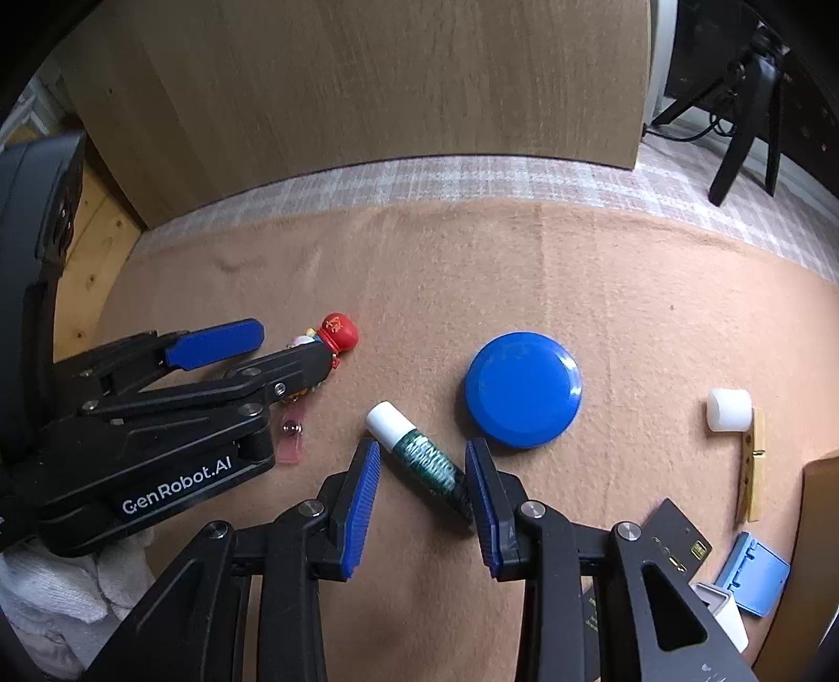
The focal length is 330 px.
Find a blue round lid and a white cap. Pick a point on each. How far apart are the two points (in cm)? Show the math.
Blue round lid: pixel (523, 380), depth ≈ 12.8 cm
White cap: pixel (388, 425), depth ≈ 13.0 cm
Offset across the image ≈ 5.8 cm
Depth offset = 13.0 - 12.8 = 0.2 cm
Distance = √(offset across the image² + depth offset²) = √(5.8² + 0.2²) = 5.8 cm
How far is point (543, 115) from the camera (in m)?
0.161
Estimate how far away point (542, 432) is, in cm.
11.9
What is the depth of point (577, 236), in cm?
15.9
